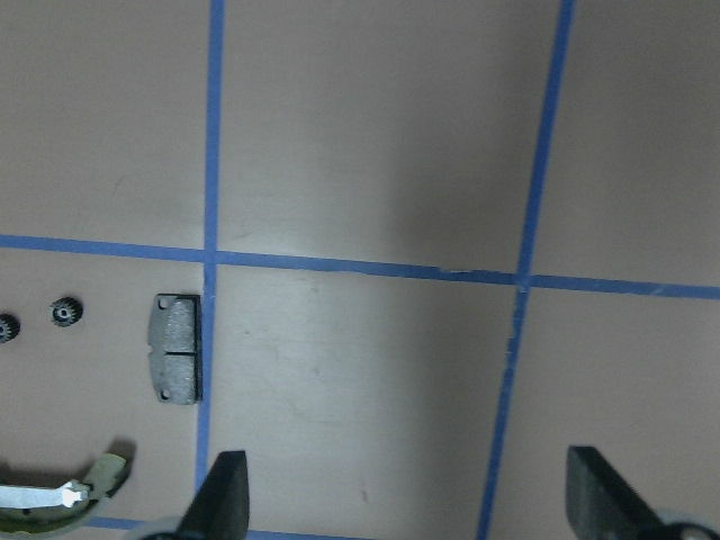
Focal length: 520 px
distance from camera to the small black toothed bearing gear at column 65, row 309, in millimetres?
400 mm
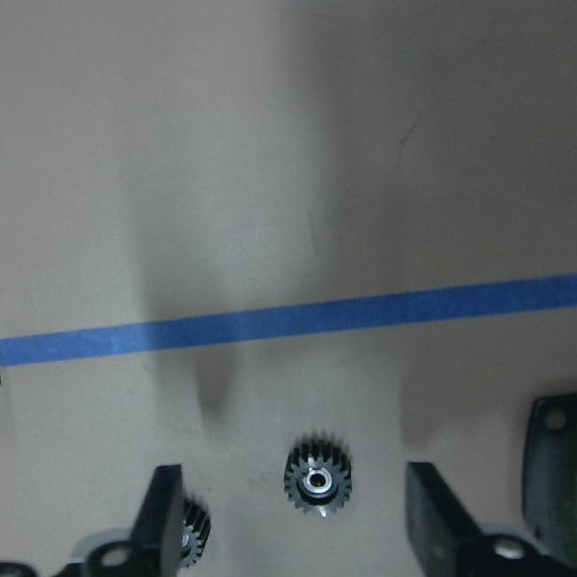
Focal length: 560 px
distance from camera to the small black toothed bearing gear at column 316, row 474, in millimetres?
183 mm
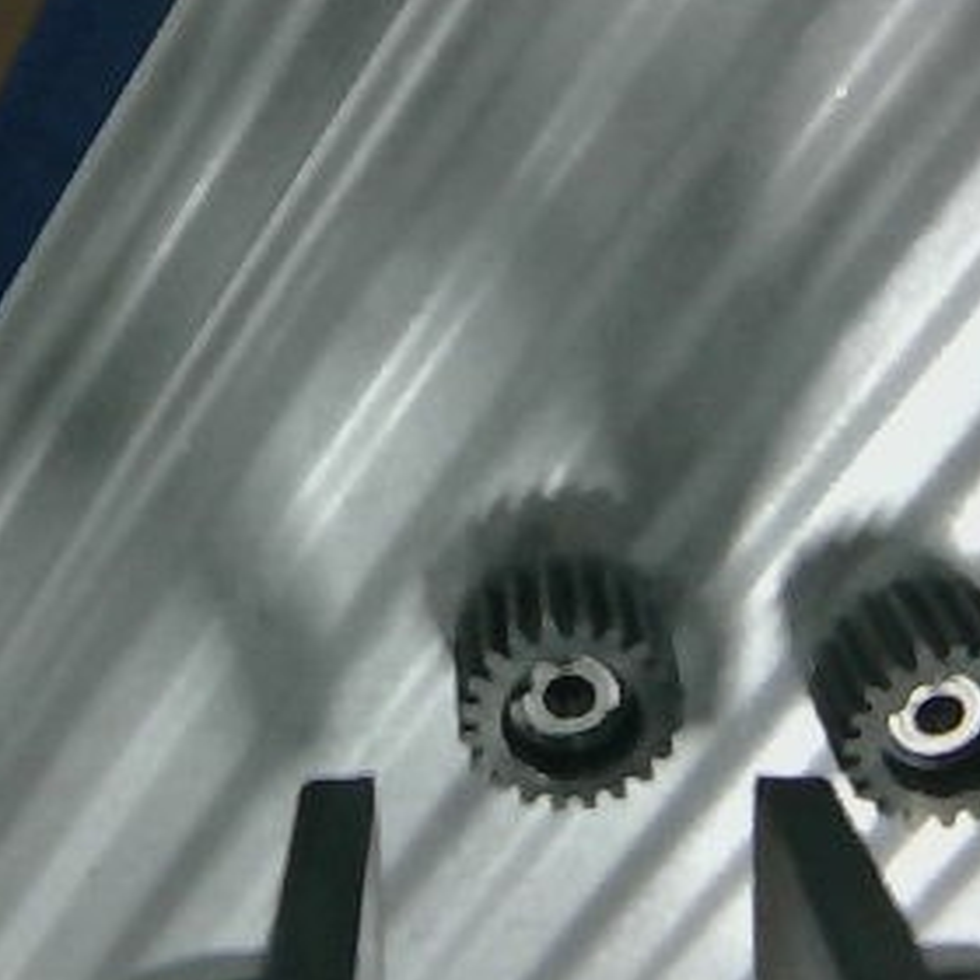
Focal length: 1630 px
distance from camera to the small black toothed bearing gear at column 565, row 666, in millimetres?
154 mm
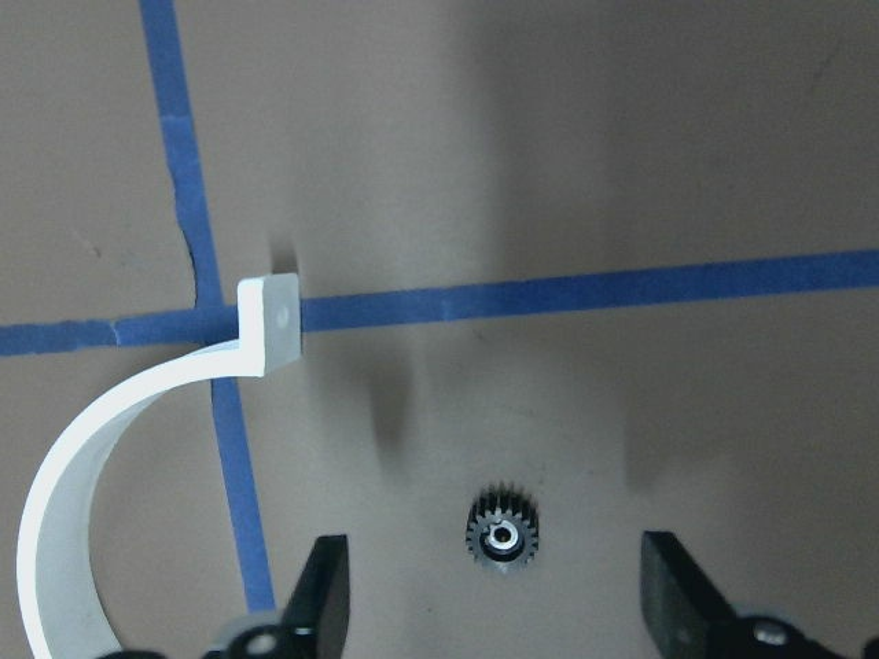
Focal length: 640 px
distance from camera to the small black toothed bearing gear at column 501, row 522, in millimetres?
190 mm
